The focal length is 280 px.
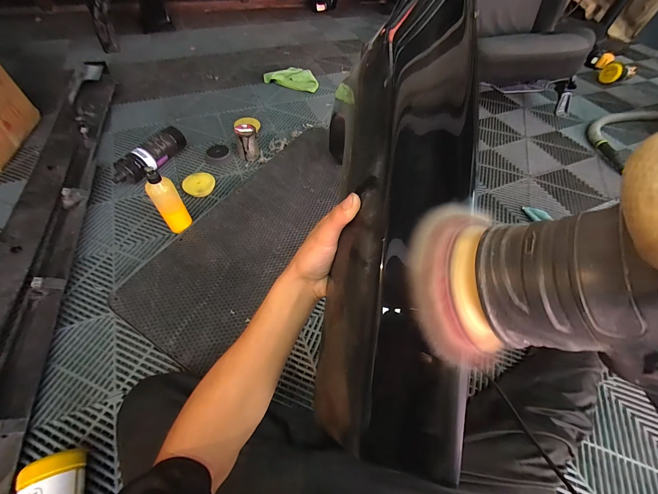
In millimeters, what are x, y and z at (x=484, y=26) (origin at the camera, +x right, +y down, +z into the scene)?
(758, -1074, 1376)

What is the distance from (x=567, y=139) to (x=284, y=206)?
1.258m

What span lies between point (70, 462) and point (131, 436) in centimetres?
12.1

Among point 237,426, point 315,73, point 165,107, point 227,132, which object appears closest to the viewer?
point 237,426

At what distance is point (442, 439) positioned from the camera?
0.653 ft

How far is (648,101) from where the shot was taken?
1.445 meters

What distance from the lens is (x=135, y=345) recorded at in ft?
2.096

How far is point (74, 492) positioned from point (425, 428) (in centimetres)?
62.4

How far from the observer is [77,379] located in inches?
24.50

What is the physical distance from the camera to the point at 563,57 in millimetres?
1094

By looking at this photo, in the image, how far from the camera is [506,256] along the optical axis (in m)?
0.154

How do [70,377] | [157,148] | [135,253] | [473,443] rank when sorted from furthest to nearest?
[157,148] → [135,253] → [70,377] → [473,443]

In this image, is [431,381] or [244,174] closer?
[431,381]

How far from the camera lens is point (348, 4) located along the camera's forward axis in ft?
6.630

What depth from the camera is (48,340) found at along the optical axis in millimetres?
672

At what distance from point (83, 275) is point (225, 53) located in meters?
1.327

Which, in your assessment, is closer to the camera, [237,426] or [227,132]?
[237,426]

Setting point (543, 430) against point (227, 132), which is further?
point (227, 132)

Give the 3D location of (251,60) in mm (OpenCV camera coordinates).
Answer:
(-405, -970, 1469)

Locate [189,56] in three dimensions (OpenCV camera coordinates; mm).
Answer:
(-719, -979, 1452)

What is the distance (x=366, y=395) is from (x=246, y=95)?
140.3cm

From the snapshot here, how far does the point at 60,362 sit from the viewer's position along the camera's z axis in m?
0.618

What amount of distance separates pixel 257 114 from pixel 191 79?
45.4 cm
